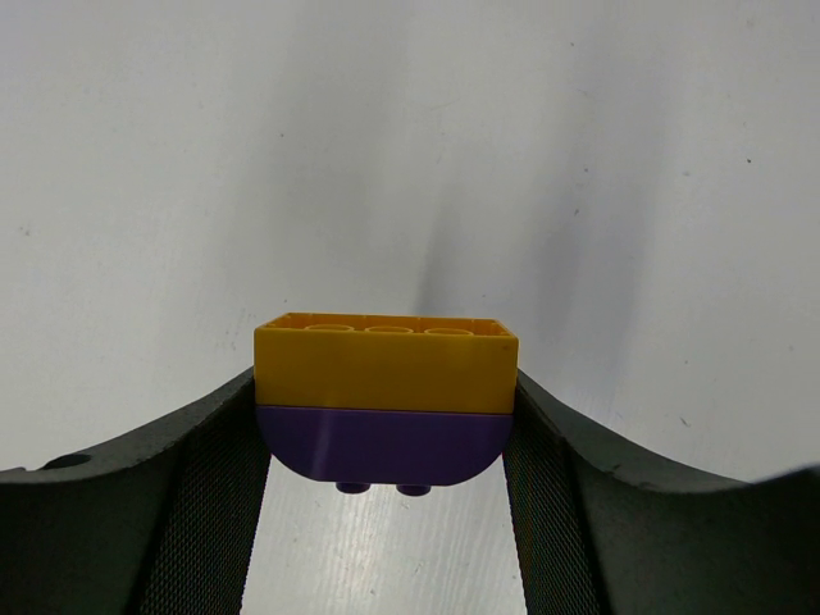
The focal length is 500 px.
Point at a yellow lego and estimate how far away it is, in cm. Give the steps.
Pixel: (417, 364)
Endpoints: (255, 358), (517, 367)
Apparent span = √((517 - 255)² + (367 - 358)²) = 262 px
Physical span ≈ 6.3 cm
Depth = focal length · physical span / apparent span = 500 · 6.3 / 262 = 12.0 cm
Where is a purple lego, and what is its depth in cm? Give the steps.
Pixel: (354, 449)
Endpoints: (269, 448), (497, 456)
Apparent span = √((497 - 269)² + (456 - 448)²) = 228 px
Physical span ≈ 5.6 cm
Depth = focal length · physical span / apparent span = 500 · 5.6 / 228 = 12.3 cm
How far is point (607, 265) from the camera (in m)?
0.30
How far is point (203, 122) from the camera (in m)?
0.33
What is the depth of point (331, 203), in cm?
31.8
